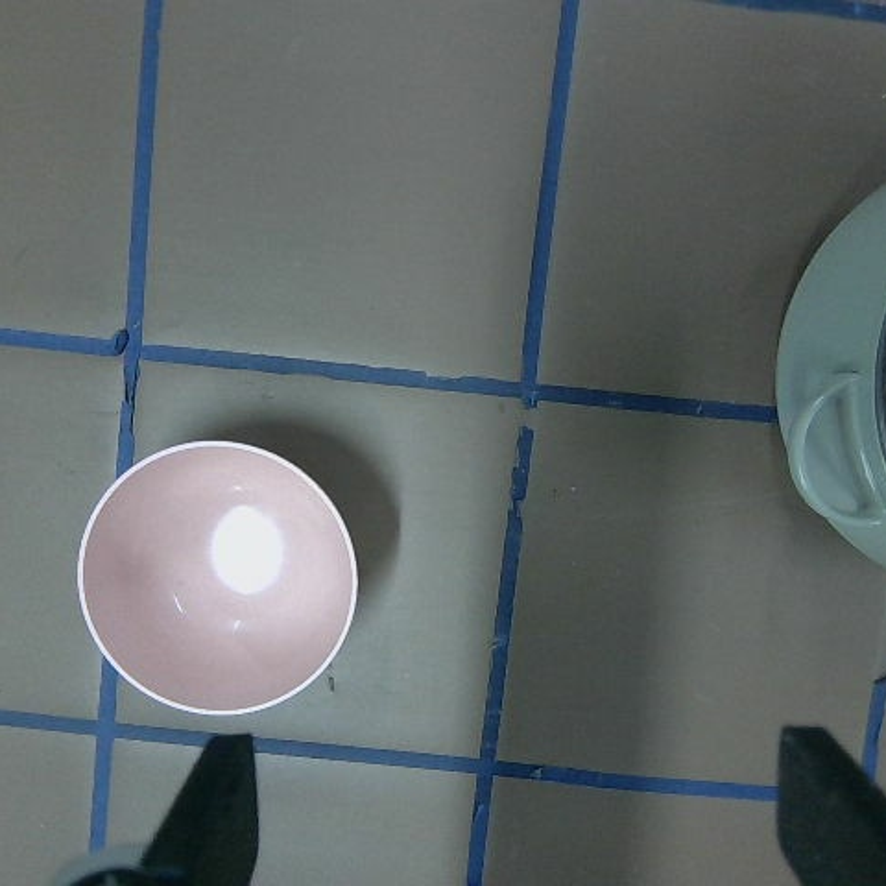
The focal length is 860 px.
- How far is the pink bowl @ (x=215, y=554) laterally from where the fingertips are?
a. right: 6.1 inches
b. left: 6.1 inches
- b
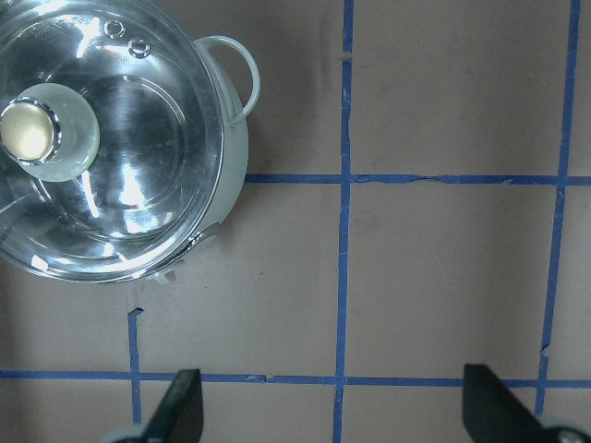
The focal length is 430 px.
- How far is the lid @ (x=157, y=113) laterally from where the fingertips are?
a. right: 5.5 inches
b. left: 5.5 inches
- b
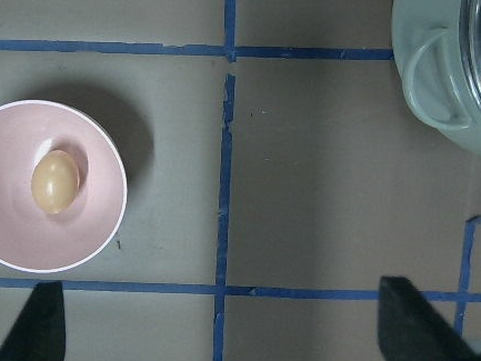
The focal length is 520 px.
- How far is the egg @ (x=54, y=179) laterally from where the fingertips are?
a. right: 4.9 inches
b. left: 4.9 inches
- b
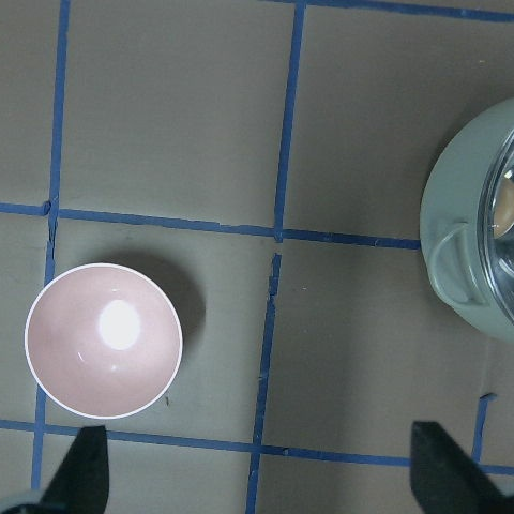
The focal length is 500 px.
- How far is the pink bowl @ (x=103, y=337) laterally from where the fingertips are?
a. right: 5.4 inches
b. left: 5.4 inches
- b
